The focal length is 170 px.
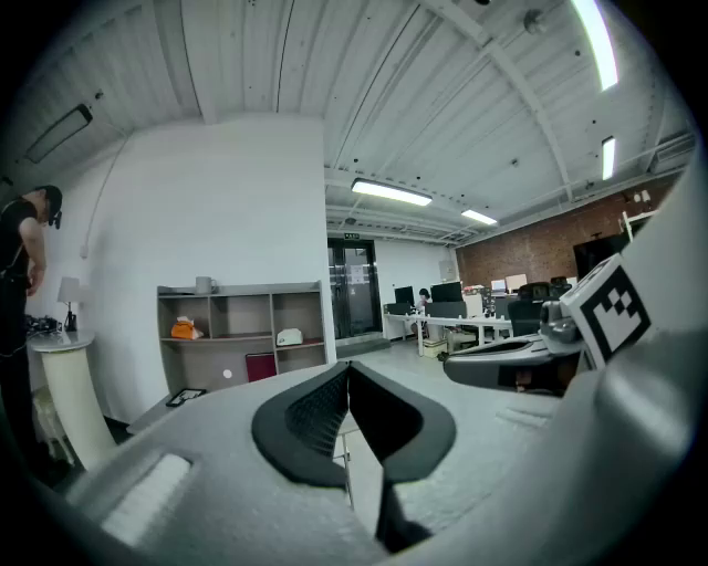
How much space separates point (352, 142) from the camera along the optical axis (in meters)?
1.59

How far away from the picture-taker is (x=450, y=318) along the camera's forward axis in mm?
2238

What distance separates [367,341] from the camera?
3697mm

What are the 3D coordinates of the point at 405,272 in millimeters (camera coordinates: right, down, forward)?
(1400, -219, 4342)

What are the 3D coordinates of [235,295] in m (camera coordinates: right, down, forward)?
(-0.571, 0.073, 0.710)

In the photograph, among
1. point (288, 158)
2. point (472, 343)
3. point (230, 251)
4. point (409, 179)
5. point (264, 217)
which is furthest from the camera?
point (472, 343)

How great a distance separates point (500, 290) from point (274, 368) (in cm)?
524.6

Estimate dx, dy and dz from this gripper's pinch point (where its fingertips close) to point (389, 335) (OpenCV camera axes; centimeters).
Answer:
(88.8, 128.3, 378.1)

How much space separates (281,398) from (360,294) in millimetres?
3953

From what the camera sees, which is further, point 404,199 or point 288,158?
point 404,199

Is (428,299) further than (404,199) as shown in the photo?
Yes

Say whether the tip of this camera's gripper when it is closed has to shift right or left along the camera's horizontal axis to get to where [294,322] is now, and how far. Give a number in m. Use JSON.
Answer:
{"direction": "left", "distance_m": 0.338}

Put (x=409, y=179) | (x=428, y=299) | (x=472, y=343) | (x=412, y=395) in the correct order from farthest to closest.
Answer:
(x=428, y=299) > (x=472, y=343) > (x=409, y=179) > (x=412, y=395)

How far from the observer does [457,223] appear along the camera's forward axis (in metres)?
3.82

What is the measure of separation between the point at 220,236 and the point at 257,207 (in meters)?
0.28

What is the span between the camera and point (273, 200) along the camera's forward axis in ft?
3.08

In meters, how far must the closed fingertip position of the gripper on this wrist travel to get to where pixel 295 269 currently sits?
0.91

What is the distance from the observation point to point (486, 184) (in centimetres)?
225.0

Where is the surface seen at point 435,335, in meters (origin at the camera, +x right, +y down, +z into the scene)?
(1.497, 1.002, 2.779)

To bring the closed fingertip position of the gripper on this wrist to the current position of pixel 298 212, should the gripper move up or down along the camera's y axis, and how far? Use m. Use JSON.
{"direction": "up", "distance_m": 0.486}

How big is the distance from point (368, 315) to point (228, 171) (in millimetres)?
3733

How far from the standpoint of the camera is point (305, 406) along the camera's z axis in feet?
0.21

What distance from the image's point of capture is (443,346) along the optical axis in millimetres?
2757

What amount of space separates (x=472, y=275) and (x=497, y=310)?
142.62 inches

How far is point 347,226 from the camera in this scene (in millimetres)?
3628

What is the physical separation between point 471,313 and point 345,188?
2.58 m

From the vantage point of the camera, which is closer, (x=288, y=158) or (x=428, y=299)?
(x=288, y=158)
